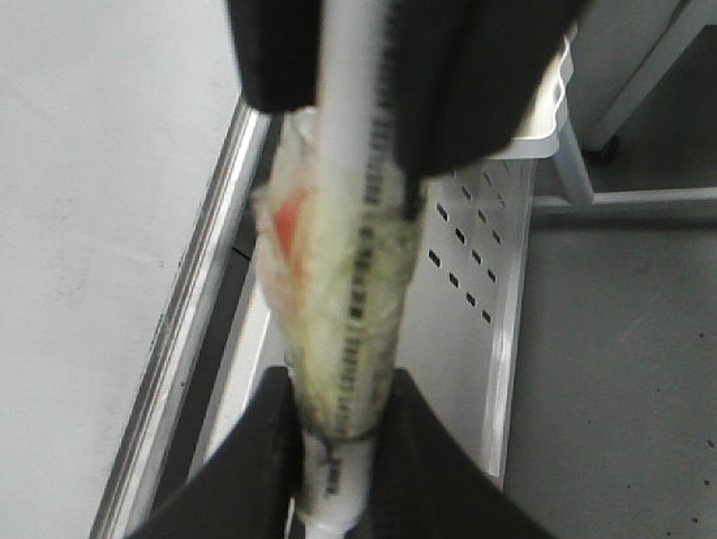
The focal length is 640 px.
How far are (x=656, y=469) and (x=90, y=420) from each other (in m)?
0.810

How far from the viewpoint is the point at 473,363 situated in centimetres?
55.1

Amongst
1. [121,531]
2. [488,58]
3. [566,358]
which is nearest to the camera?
[488,58]

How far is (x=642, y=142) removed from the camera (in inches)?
39.09

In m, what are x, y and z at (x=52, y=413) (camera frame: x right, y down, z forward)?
(-0.092, 0.043, 0.194)

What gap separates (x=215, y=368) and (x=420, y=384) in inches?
8.57

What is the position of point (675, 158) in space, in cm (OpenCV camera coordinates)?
(46.5, -16.3, 95.8)

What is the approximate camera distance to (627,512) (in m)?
0.839

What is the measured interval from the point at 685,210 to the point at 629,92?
0.626 feet

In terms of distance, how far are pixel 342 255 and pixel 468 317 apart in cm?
47.1

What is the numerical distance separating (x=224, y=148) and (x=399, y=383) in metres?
0.179

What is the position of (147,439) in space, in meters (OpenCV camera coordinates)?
(-0.072, 0.058, 0.224)

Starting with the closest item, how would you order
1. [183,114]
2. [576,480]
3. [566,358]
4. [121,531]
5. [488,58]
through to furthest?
[488,58] < [121,531] < [183,114] < [576,480] < [566,358]

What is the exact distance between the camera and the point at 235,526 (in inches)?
2.69

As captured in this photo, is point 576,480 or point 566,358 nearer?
point 576,480

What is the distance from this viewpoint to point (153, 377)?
22.8cm

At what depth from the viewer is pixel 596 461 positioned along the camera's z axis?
2.868ft

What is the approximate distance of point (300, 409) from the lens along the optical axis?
0.099 metres

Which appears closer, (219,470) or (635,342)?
(219,470)

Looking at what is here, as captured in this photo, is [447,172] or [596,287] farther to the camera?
[596,287]

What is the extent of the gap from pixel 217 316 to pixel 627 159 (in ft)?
2.921

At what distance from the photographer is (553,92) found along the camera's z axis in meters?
0.470

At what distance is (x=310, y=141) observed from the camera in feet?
0.256
